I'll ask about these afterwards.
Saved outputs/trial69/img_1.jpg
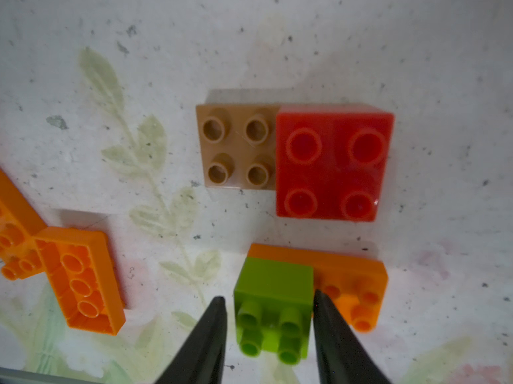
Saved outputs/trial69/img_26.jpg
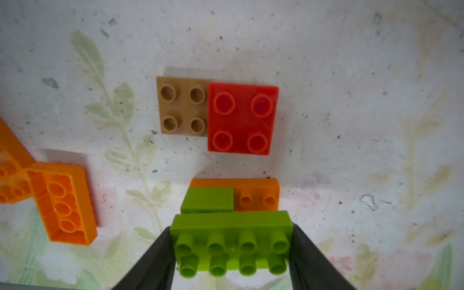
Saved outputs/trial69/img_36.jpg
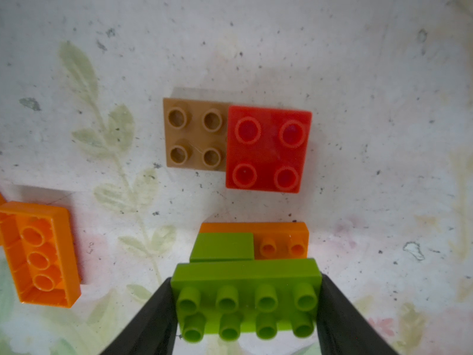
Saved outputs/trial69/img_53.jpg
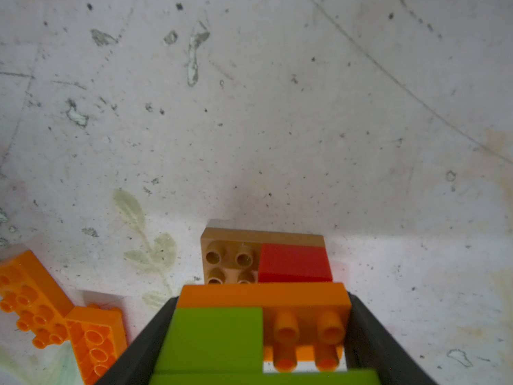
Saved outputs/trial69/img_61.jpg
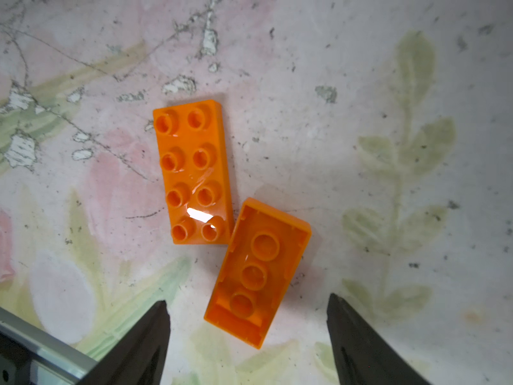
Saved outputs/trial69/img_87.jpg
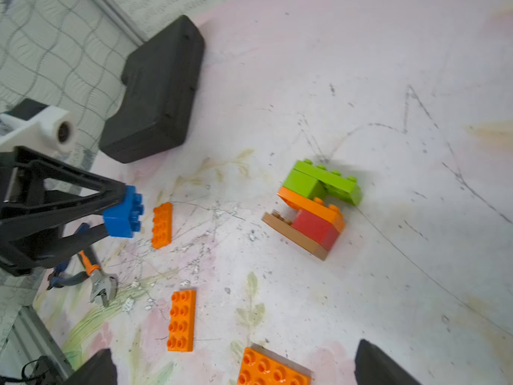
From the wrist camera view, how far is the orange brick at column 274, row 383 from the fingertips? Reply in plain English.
About 15.6 cm straight-line.

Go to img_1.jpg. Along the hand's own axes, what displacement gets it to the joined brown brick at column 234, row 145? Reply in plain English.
1.4 cm to the left, 6.1 cm up and 2.0 cm forward in the hand's frame.

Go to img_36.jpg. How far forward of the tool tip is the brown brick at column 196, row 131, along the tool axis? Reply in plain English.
3.0 cm.

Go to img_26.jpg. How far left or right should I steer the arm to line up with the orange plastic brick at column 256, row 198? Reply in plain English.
Roughly 1.8 cm to the right for the orange plastic brick at column 256, row 198.

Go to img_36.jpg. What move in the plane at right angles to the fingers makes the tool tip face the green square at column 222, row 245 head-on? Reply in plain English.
1.2 cm to the left and 1.1 cm up, then it's aligned.

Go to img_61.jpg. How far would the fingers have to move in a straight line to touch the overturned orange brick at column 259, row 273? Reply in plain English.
I estimate 1.6 cm.

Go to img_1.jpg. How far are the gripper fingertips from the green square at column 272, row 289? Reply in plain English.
Roughly 1.0 cm.

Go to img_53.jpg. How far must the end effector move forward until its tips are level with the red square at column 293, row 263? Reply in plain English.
1.5 cm or so.

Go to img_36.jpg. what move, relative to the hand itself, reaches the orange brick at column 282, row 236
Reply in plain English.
The orange brick at column 282, row 236 is 2.1 cm to the right, 0.7 cm up and 2.4 cm forward.

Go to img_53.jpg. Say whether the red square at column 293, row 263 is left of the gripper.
no

